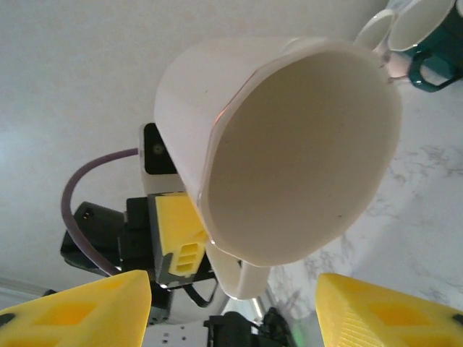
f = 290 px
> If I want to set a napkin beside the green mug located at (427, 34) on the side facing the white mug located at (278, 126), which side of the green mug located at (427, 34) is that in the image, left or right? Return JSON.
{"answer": "left"}
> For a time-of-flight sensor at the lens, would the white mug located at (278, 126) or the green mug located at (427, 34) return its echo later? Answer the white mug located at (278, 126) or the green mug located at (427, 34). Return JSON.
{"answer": "the green mug"}
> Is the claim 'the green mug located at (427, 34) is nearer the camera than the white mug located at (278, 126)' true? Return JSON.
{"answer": "no"}
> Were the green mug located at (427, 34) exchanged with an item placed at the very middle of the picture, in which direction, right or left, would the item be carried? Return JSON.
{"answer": "right"}
